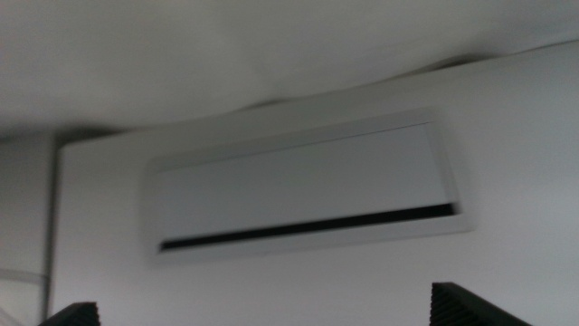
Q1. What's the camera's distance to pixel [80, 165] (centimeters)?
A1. In camera coordinates, pixel [80, 165] has a depth of 53 centimeters.

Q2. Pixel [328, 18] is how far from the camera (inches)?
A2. In camera coordinates, pixel [328, 18] has a depth of 13 inches.

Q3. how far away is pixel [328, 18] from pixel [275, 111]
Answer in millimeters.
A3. Taking depth into account, pixel [275, 111] and pixel [328, 18] are 158 millimeters apart.

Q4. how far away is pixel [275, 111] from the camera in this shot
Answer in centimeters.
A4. Pixel [275, 111] sits 46 centimeters from the camera.

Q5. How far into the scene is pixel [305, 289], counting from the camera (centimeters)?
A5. Pixel [305, 289] has a depth from the camera of 40 centimeters.

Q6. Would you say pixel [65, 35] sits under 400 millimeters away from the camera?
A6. yes

